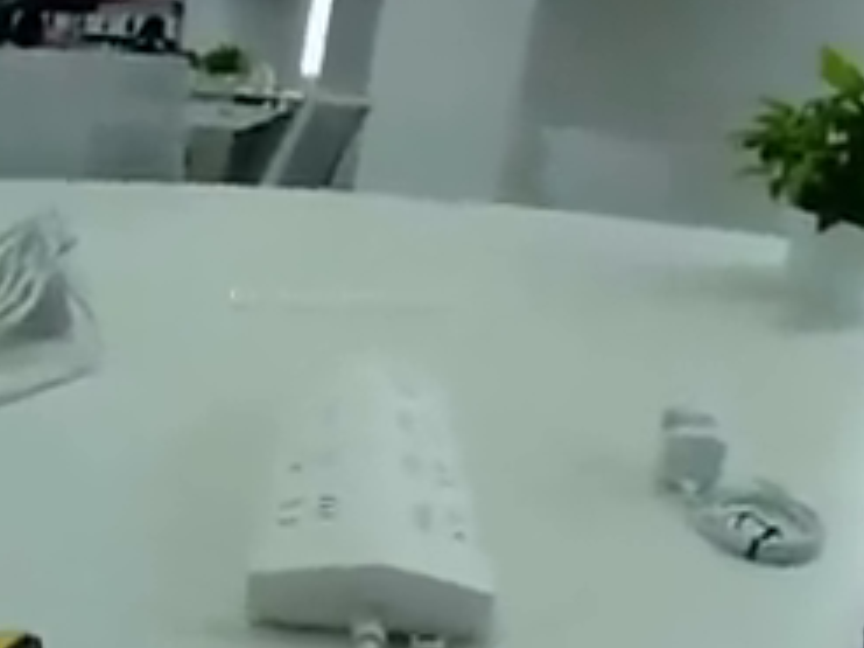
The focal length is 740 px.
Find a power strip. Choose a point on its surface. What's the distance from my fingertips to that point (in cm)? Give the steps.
Where the fingertips would meet: pixel (421, 585), depth ≈ 12.4 cm
Power strip: pixel (369, 506), depth ≈ 29.2 cm
Forward = object depth - fingertip depth = 29.2 - 12.4 = 16.8 cm
Right of the fingertips ≈ -2.5 cm
Down from the fingertips ≈ 3.3 cm
Straight-line distance = sqrt(forward^2 + right^2 + down^2) = sqrt(16.8^2 + (-2.5)^2 + 3.3^2) = 17.3 cm
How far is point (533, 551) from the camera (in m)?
0.336
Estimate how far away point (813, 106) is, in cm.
96.7
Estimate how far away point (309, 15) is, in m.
5.246
